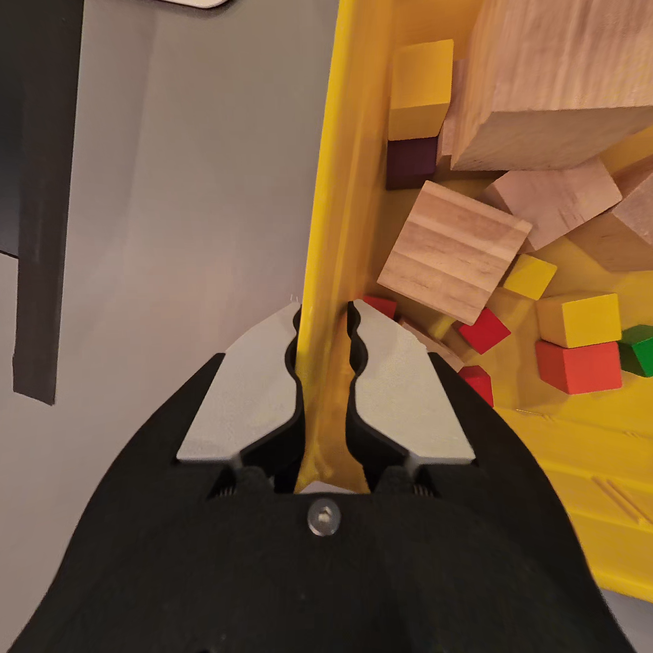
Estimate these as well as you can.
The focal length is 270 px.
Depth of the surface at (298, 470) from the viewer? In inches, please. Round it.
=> 4 inches
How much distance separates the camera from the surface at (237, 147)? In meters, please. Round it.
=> 0.19 meters
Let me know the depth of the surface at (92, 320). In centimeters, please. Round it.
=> 24 centimeters
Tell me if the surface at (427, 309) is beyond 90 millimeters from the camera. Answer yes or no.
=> Yes
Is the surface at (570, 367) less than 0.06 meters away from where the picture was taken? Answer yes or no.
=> No
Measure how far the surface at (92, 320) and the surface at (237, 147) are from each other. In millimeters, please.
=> 190 millimeters
